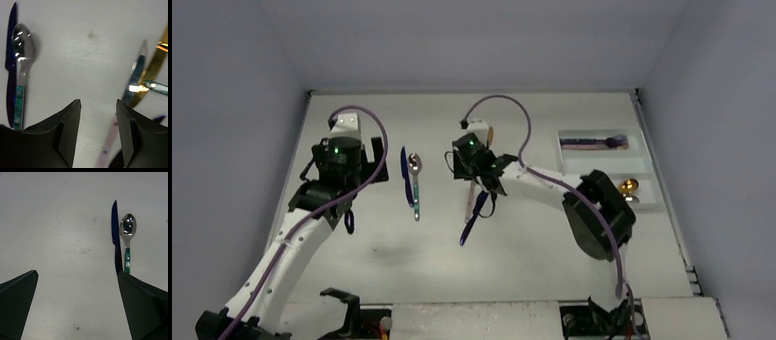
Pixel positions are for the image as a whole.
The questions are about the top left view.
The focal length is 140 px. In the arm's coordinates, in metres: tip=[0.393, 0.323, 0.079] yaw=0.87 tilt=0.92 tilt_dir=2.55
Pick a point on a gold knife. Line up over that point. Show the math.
Gold knife: pixel (165, 45)
Spot straight below the gripper: (104, 99)
Error right in the picture ≈ 0.093 m
Error up in the picture ≈ 0.080 m
Picture right, in the arm's axes = (cos(yaw), sin(yaw)) = (cos(0.87), sin(0.87)) = (0.645, 0.764)
Picture up, in the arm's axes = (-sin(yaw), cos(yaw)) = (-0.764, 0.645)
Move = error right × picture right + error up × picture up = 0.093 × (0.645, 0.764) + 0.080 × (-0.764, 0.645) = (-0.001, 0.123) m
Target = tip + move = (0.393, 0.323) + (-0.001, 0.123) = (0.392, 0.446) m
Length of the move = √((-0.001)² + 0.123²) = 0.123 m
Already lined up (within 0.02 m)? 0.123 ≥ 0.02, so no
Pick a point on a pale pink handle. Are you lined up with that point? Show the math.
Pale pink handle: pixel (135, 77)
Spot straight below the gripper: (104, 99)
Error right in the picture ≈ 0.049 m
Error up in the picture ≈ 0.033 m
Picture right, in the arm's axes = (cos(yaw), sin(yaw)) = (cos(0.87), sin(0.87)) = (0.645, 0.764)
Picture up, in the arm's axes = (-sin(yaw), cos(yaw)) = (-0.764, 0.645)
Move = error right × picture right + error up × picture up = 0.049 × (0.645, 0.764) + 0.033 × (-0.764, 0.645) = (0.006, 0.059) m
Target = tip + move = (0.393, 0.323) + (0.006, 0.059) = (0.399, 0.382) m
Length of the move = √(0.006² + 0.059²) = 0.059 m
Lined up (within 0.02 m)? 0.059 ≥ 0.02, so no
